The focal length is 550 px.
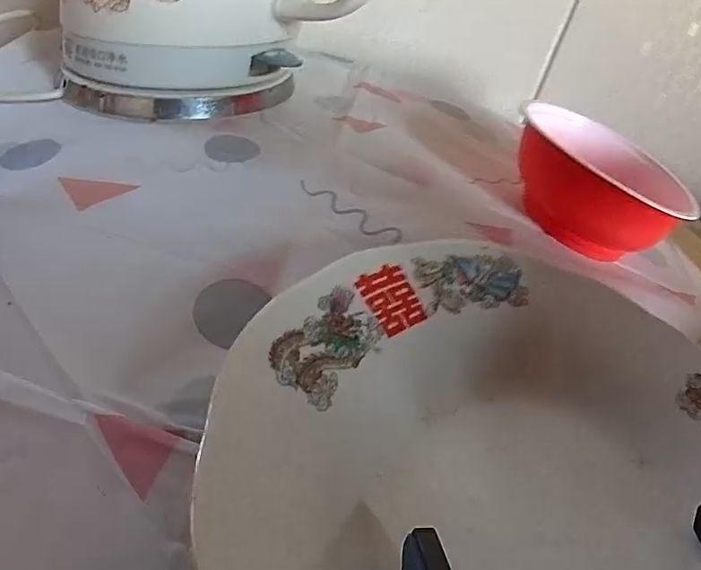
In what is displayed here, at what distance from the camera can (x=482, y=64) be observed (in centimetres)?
40.2

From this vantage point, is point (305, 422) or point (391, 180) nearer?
point (305, 422)

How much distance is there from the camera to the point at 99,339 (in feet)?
0.51

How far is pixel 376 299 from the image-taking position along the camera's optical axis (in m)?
0.16

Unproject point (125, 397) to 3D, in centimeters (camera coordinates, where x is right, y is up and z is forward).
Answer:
(-6.4, -3.0, 14.3)

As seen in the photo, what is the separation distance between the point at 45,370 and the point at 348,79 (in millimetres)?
306

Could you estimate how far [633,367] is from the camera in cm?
17.7

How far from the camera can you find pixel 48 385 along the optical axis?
13.9 cm

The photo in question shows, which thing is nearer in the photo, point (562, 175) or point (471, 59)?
point (562, 175)

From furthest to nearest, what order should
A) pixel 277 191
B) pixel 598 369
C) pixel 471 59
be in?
pixel 471 59
pixel 277 191
pixel 598 369

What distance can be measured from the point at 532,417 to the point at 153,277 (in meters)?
0.14

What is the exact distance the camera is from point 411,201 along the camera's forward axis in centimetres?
26.3

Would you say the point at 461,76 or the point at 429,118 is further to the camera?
the point at 461,76

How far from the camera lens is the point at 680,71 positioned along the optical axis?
0.37m

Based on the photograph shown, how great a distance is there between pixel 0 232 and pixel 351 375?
0.489 ft

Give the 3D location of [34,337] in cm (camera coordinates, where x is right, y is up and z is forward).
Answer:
(-9.8, -1.3, 15.0)

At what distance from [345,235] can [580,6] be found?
29.8cm

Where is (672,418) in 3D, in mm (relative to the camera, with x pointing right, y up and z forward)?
(116, -42, 168)

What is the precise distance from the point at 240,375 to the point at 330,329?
3.4cm

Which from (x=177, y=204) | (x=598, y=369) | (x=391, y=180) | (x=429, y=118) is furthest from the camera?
(x=429, y=118)

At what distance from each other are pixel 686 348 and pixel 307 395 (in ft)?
0.47

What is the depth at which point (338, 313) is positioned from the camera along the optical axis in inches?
6.01

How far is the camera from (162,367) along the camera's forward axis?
0.15m
